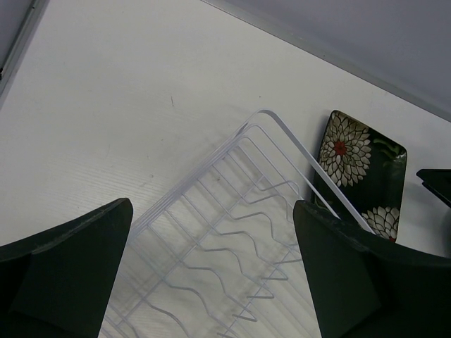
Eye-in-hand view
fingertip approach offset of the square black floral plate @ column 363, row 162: 24.8 centimeters.
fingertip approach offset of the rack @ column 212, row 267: 5.8 centimeters.
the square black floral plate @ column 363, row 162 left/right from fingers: 25.9 centimeters to the right.
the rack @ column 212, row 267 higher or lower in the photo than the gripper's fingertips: Lower.
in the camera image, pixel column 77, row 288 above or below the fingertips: Below.
